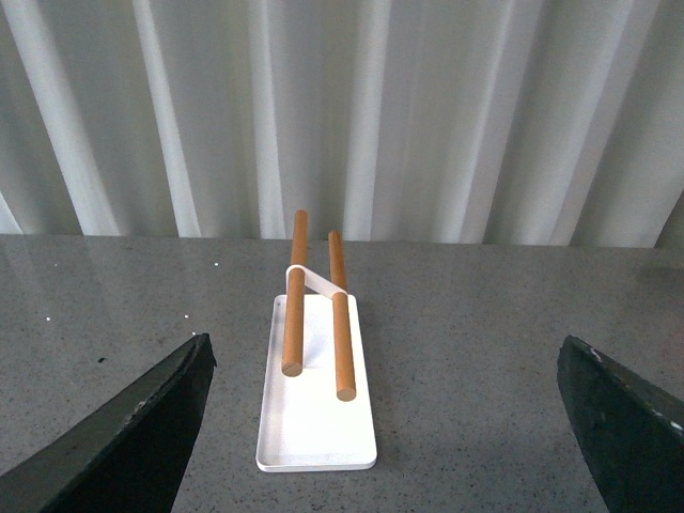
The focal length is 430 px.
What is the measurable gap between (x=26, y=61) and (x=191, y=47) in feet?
0.73

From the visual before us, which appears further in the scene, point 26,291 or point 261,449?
point 26,291

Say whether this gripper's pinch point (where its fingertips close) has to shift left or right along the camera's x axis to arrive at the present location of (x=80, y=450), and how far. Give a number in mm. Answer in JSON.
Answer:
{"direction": "left", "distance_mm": 48}

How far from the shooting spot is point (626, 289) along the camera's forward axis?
0.64 metres

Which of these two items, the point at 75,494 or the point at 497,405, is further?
the point at 497,405

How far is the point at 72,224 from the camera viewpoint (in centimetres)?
74.8

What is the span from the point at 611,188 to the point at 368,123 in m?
0.45

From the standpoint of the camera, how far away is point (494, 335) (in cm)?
53.7

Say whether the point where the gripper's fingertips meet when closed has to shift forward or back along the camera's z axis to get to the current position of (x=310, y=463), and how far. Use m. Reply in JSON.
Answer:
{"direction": "forward", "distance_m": 0.268}

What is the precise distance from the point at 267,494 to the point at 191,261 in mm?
408

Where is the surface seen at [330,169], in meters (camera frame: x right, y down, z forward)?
(-0.018, -0.153, 0.698)

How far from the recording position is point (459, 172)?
0.68m

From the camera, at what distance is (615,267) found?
0.70 m

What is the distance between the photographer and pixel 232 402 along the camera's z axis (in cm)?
42.9

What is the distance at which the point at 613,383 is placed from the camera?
81 mm

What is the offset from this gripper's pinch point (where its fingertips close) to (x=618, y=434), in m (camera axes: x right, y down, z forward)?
(0.044, 0.011, -0.021)

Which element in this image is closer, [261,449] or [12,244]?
[261,449]

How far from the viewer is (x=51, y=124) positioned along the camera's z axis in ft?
2.00

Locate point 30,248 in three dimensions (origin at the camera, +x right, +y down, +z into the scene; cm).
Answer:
(-50.3, -2.4, 68.2)

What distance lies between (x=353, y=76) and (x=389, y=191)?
190 millimetres

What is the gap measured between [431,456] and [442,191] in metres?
0.46

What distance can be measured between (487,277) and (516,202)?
0.593 ft

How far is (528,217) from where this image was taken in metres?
0.75

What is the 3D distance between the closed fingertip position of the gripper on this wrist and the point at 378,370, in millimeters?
388

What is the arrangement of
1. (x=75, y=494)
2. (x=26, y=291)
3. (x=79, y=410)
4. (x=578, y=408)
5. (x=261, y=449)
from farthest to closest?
(x=26, y=291) → (x=79, y=410) → (x=261, y=449) → (x=578, y=408) → (x=75, y=494)

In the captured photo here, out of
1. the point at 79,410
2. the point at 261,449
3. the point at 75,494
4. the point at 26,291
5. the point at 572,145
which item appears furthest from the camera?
the point at 572,145

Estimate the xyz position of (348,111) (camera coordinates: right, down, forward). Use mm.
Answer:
(11, -224, 630)
